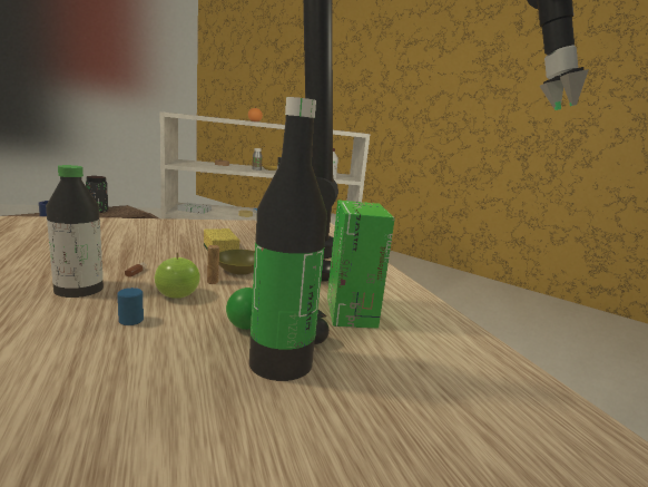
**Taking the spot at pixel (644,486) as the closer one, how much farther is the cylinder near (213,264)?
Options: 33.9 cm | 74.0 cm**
33.9 cm

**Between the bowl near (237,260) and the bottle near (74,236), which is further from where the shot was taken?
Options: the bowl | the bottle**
the bowl

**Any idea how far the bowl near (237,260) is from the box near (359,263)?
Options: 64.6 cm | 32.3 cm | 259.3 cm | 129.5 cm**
32.3 cm

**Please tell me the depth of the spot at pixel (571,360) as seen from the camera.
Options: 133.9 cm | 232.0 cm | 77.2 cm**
232.0 cm

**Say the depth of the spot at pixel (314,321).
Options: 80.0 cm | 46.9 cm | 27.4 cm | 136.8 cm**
46.9 cm

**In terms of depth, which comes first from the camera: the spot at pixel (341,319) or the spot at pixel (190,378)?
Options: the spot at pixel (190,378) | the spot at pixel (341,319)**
the spot at pixel (190,378)

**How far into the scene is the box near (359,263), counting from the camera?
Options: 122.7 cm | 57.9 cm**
57.9 cm

